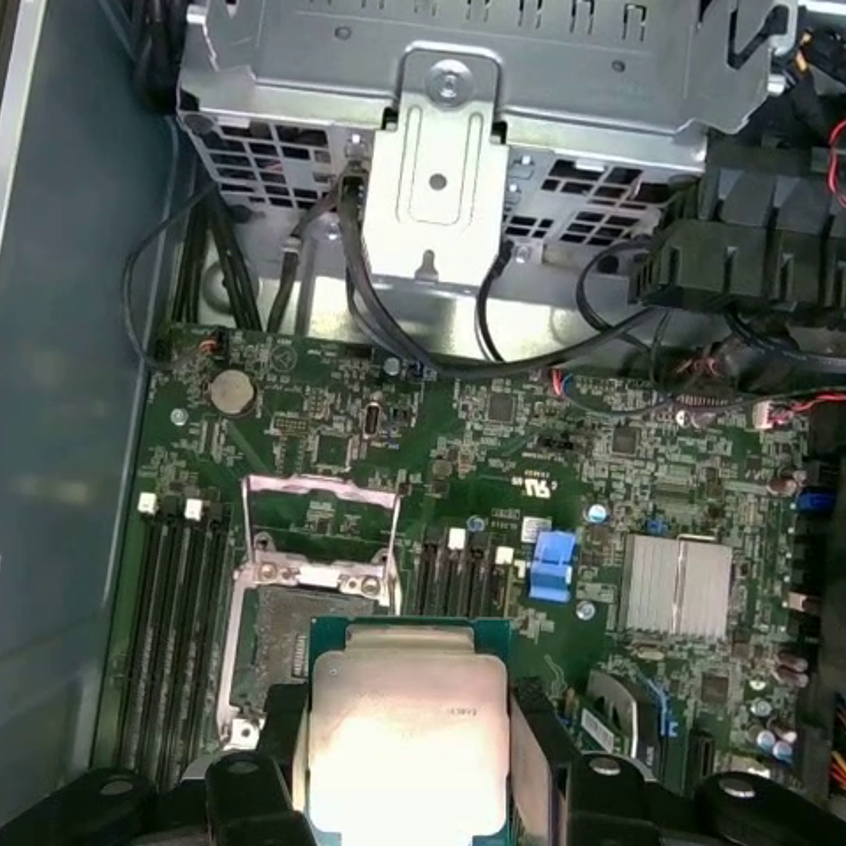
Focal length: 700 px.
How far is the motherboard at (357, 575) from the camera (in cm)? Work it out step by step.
True size: about 30.0 cm
Endpoints: (123, 547), (784, 628)
Apparent size = sqrt((784 - 123)^2 + (628 - 547)^2) = 666 px
Distance = focal length * true size / apparent size = 700 * 30.0 / 666 = 31.5 cm
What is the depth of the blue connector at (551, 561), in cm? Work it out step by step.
True size: about 3.0 cm
Endpoints: (548, 600), (554, 531)
Apparent size = sqrt((554 - 548)^2 + (600 - 531)^2) = 69 px
Distance = focal length * true size / apparent size = 700 * 3.0 / 69 = 30.4 cm
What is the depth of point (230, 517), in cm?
31.7
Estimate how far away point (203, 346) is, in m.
0.309
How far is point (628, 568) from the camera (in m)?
0.308
